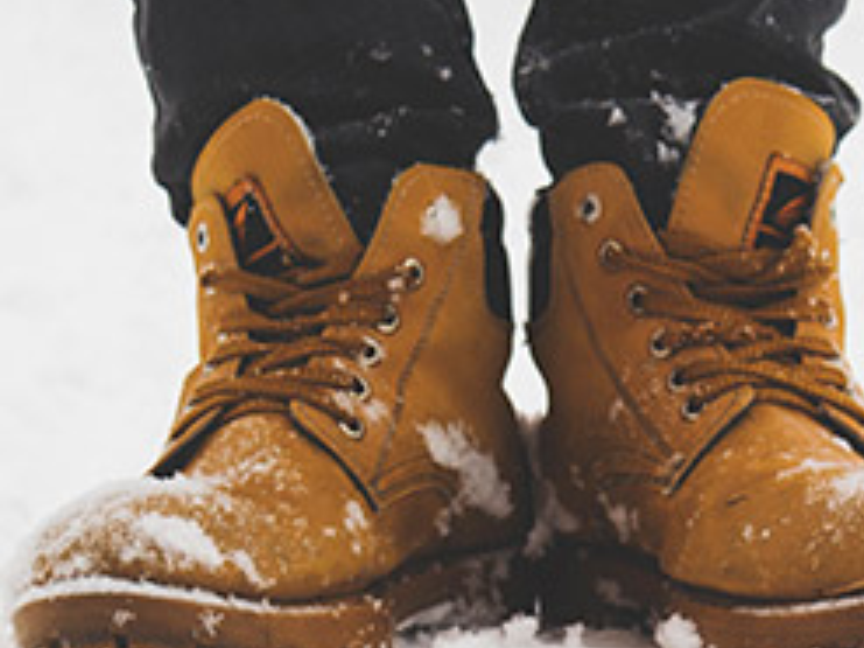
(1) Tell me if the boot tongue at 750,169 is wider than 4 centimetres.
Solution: yes
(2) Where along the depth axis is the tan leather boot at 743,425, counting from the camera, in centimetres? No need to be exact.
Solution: 81 centimetres
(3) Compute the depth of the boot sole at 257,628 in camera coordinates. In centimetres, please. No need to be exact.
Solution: 74 centimetres
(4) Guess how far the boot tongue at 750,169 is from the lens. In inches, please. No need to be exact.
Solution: 33 inches
